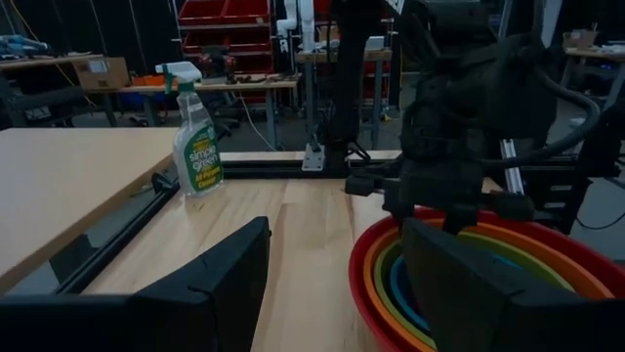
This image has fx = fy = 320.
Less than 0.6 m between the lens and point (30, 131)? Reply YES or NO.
NO.

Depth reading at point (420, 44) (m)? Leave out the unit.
0.30

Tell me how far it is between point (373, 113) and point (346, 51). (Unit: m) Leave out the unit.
2.86

